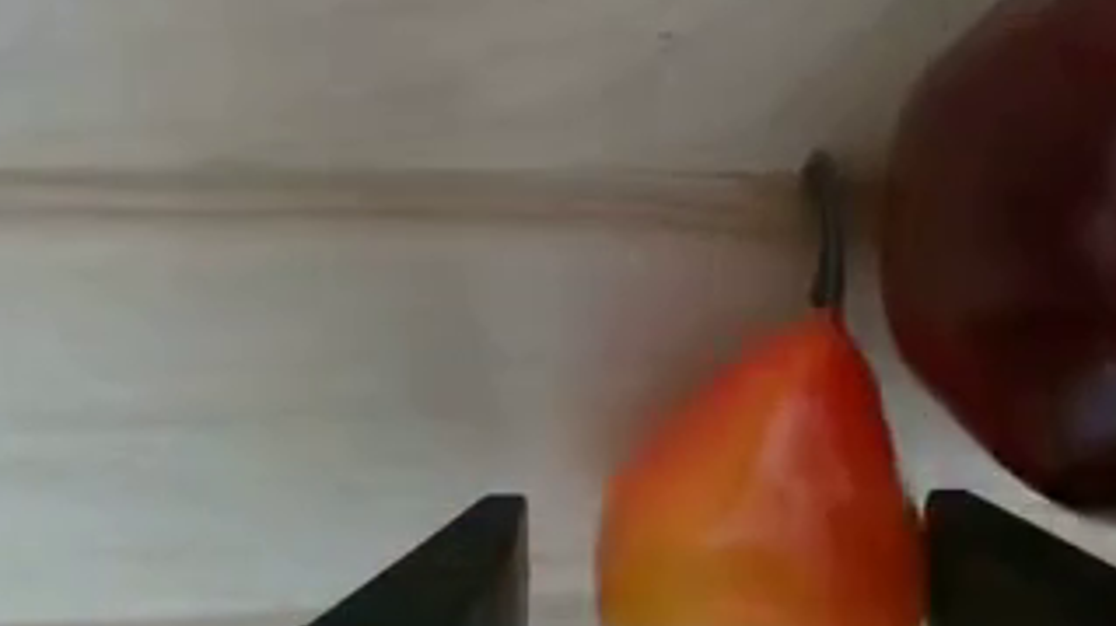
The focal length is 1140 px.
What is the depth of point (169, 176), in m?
0.101
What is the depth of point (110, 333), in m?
0.105
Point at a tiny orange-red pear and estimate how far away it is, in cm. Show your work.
Position in the image: (760, 536)
Opposite edges: (612, 488), (885, 427)
Span in the image = sqrt((885 - 612)^2 + (488 - 427)^2) = 280 px
Real span: about 2.6 cm
Distance = focal length * real span / span in the image = 1140 * 2.6 / 280 = 10.6 cm
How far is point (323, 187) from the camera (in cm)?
10.4
